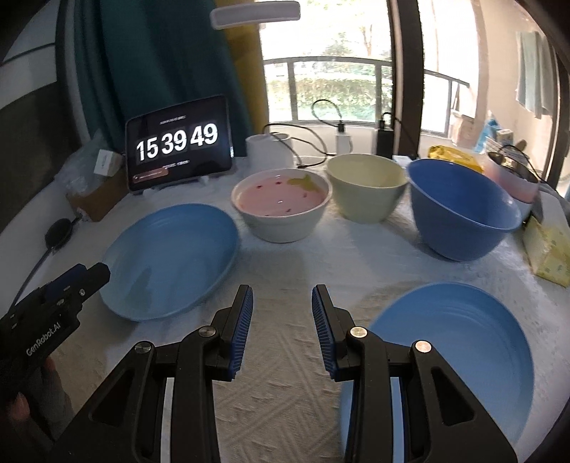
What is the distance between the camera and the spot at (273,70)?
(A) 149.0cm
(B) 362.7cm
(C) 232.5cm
(A)
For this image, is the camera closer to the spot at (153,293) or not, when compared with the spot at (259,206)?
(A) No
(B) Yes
(B)
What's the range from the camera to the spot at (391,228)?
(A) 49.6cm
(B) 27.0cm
(B)
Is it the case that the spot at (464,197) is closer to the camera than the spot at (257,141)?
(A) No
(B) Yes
(B)
